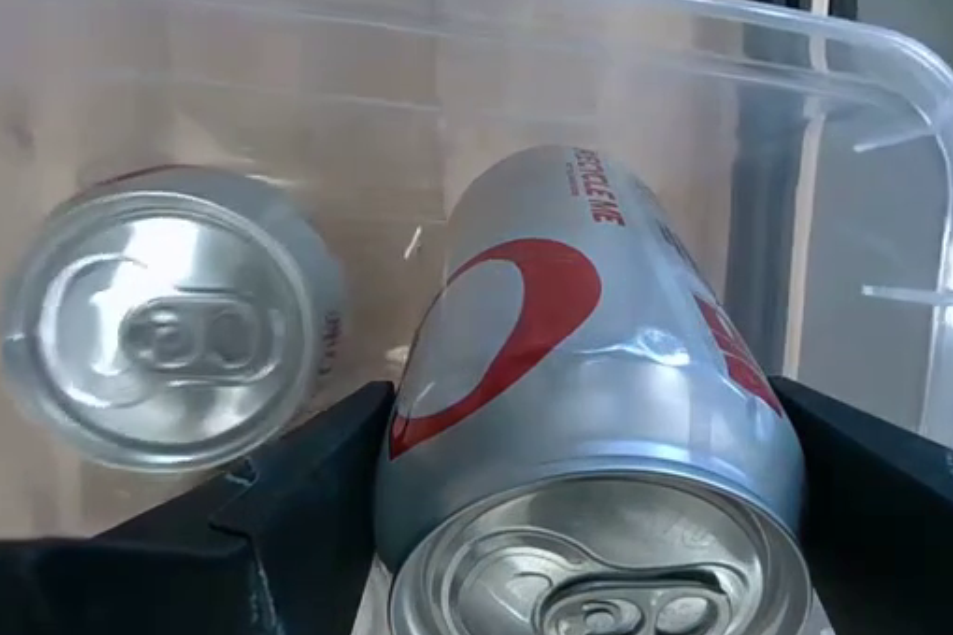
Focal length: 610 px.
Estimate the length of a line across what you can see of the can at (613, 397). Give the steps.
Real span: about 5.8 cm
Edge pixels: (398, 397), (774, 397)
Span in pixels = 774 - 398 = 376 px
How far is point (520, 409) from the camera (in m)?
0.082
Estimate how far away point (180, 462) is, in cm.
12.4
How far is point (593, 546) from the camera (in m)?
0.082
